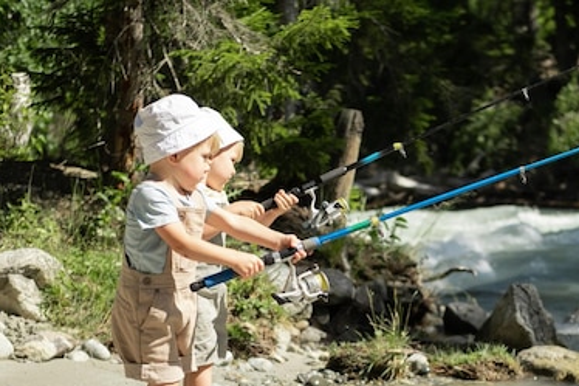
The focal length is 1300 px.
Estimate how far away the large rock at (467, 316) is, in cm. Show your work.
Endpoints: (442, 316), (487, 316)
Physical size ≈ 35.9 cm
Size in pixels = 487 − 442 = 45 px
Depth = focal length × physical size ÷ size in pixels = 1300 × 35.9 ÷ 45 = 1037.1 cm
